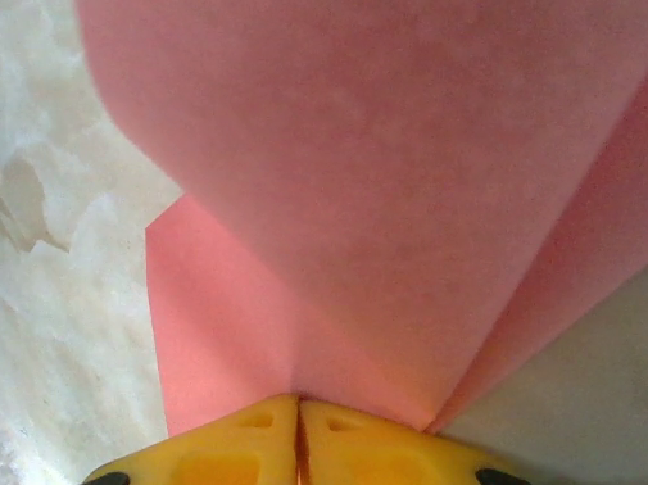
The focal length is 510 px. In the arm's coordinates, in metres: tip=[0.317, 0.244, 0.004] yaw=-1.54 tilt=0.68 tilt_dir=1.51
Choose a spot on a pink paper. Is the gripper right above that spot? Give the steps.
Pink paper: pixel (380, 102)
Going straight down, the gripper lands at: (314, 419)
Offset right in the picture ≈ 0.011 m
Offset up in the picture ≈ 0.058 m
Picture right, in the arm's axes = (cos(yaw), sin(yaw)) = (cos(-1.54), sin(-1.54)) = (0.031, -1.000)
Picture up, in the arm's axes = (-sin(yaw), cos(yaw)) = (1.000, 0.031)
Move = offset right × picture right + offset up × picture up = 0.011 × (0.031, -1.000) + 0.058 × (1.000, 0.031) = (0.058, -0.009) m
Goal = tip + move = (0.317, 0.244) + (0.058, -0.009) = (0.375, 0.235) m
Length of the move = √(0.058² + (-0.009)²) = 0.059 m
Lined up (within 0.02 m)? 0.059 ≥ 0.02, so no
